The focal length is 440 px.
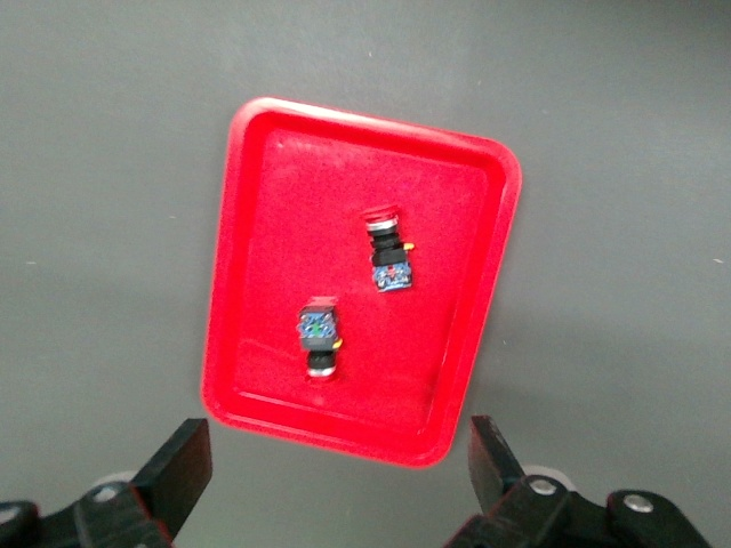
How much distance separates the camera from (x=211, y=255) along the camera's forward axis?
1.497 feet

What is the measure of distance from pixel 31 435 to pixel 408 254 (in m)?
0.494

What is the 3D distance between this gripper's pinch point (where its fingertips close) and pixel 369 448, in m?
0.327

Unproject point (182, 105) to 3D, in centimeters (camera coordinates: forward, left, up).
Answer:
(42.6, 18.1, 16.8)

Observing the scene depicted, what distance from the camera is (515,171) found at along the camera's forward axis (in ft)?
1.294

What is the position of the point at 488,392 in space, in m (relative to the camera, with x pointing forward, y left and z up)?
(0.466, -0.126, -0.119)

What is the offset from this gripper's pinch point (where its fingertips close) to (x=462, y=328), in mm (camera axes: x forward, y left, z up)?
(279, -103, 13)

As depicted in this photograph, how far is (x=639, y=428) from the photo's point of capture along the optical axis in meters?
0.460

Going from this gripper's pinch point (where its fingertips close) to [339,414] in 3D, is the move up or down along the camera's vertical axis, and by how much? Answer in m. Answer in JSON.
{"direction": "down", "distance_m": 0.087}

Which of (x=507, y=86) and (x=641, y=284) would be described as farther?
(x=641, y=284)

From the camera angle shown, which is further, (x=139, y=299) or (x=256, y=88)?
(x=139, y=299)

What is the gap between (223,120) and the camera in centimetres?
42.6

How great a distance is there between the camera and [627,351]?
0.443 m

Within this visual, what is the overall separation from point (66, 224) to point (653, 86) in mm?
587

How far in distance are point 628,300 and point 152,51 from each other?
52.0 centimetres

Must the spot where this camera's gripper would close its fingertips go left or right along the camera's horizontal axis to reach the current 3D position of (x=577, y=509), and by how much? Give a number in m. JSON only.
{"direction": "right", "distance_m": 0.059}

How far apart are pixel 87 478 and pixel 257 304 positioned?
316 mm

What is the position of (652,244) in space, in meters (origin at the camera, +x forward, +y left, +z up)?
(0.420, -0.271, 0.033)

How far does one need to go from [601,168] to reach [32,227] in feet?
1.895

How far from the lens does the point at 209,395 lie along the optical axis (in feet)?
1.541

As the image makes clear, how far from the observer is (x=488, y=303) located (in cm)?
42.6

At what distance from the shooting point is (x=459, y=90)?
40.5cm

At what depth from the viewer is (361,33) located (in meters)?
0.400

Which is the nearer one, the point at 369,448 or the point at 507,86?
the point at 507,86

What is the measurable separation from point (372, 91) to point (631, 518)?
39.3 centimetres
